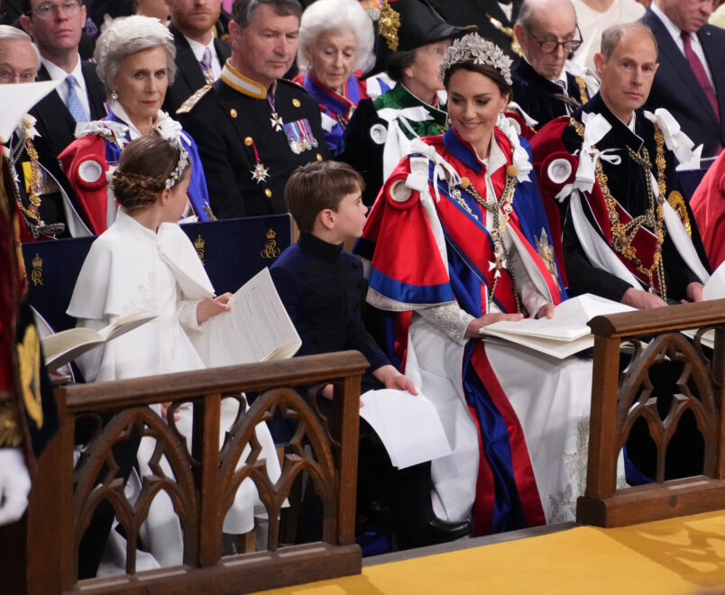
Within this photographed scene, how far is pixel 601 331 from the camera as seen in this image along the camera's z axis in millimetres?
7539

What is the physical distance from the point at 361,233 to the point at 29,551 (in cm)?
298

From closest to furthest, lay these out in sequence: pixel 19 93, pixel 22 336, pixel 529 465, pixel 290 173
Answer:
1. pixel 22 336
2. pixel 19 93
3. pixel 529 465
4. pixel 290 173

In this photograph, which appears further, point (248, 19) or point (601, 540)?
point (248, 19)

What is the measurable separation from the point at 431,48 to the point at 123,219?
3517mm

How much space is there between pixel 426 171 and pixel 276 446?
61.6 inches

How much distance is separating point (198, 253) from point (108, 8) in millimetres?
4383

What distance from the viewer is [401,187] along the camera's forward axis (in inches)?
358

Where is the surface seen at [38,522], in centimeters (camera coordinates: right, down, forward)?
(-79, 55, 598)

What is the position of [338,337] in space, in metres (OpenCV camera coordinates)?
(-0.08, 0.14, 8.48)

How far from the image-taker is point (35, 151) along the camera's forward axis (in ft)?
29.1

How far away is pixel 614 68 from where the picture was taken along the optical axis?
10023mm

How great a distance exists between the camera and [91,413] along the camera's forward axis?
6207mm

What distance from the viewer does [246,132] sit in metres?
10.2

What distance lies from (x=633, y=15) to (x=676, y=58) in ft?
5.51

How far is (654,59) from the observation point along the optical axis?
32.9 feet

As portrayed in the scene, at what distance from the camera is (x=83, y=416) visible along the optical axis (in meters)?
6.32

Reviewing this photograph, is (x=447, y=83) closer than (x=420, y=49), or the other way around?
(x=447, y=83)

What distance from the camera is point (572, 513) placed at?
8430 millimetres

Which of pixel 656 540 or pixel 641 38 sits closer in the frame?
pixel 656 540

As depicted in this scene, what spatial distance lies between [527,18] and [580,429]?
407cm

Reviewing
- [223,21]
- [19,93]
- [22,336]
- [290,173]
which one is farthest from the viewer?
[223,21]

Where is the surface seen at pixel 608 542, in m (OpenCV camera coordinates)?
(0.74, 0.74, 7.40)
